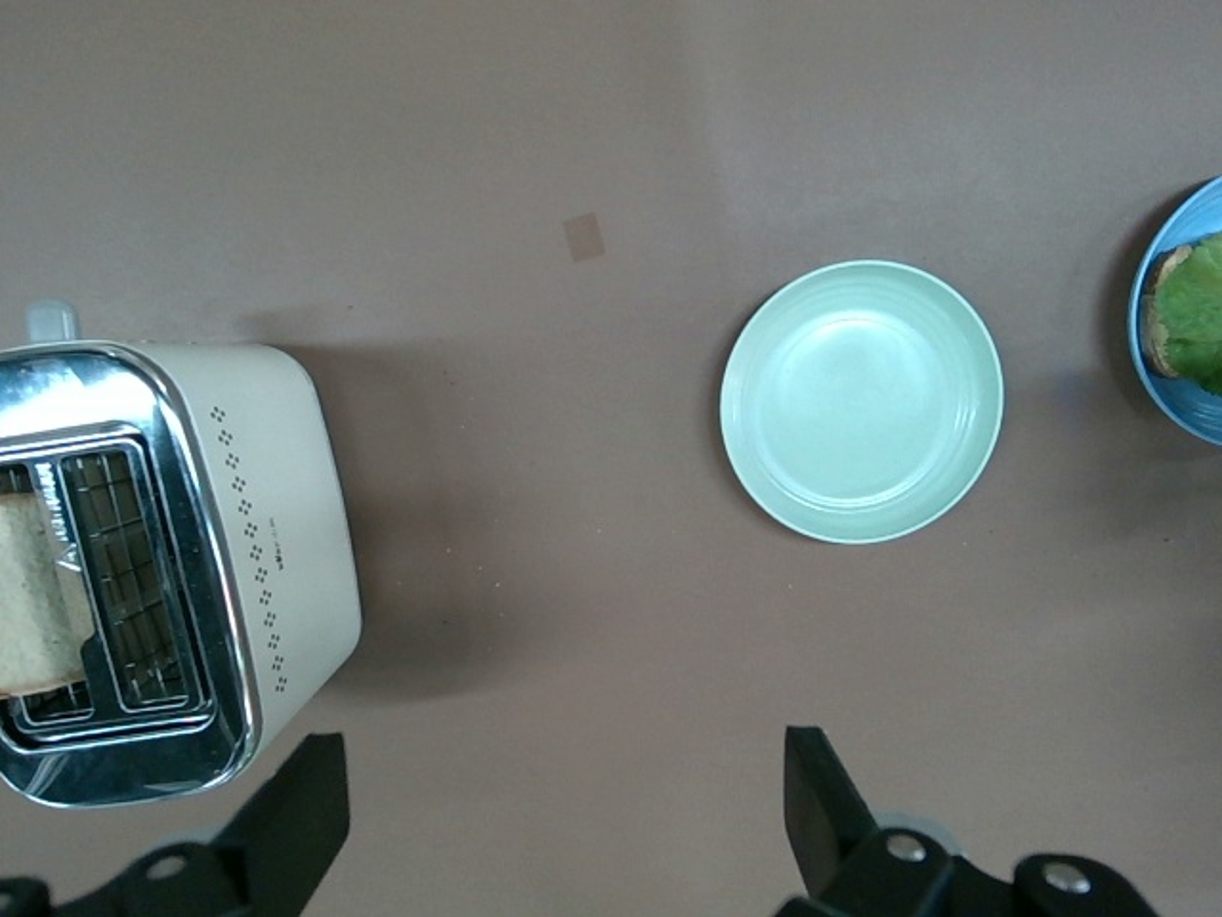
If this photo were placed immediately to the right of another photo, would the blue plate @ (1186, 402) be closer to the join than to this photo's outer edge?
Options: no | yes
no

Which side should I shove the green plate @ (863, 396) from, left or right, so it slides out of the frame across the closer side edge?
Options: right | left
left

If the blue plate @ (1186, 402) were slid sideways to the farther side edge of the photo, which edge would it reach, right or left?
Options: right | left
left

